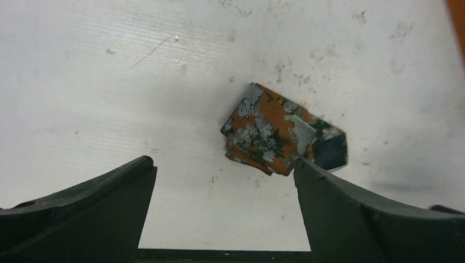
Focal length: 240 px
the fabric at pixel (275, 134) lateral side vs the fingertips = Right
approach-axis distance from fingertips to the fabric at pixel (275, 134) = 7.9 cm
